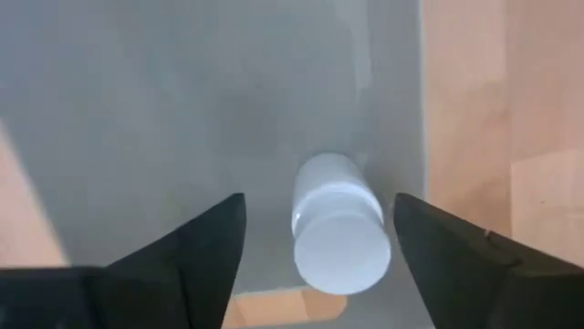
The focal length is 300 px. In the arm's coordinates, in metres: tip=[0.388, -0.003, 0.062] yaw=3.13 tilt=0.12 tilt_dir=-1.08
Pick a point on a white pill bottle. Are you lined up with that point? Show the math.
White pill bottle: pixel (339, 227)
Where the gripper would land: (320, 202)
Error right in the picture: about 0.008 m
Error up in the picture: about -0.006 m
Picture right, in the arm's axes = (cos(yaw), sin(yaw)) = (cos(3.13), sin(3.13)) = (-1.000, 0.012)
Picture up, in the arm's axes = (-sin(yaw), cos(yaw)) = (-0.012, -1.000)
Move = error right * picture right + error up * picture up = 0.008 * (-1.000, 0.012) + (-0.006) * (-0.012, -1.000) = (-0.008, 0.006) m
Goal = tip + move = (0.388, -0.003) + (-0.008, 0.006) = (0.380, 0.003) m
Distance to move = sqrt((-0.008)^2 + 0.006^2) = 0.010 m
Lined up (within 0.02 m)? 0.010 < 0.02, so yes
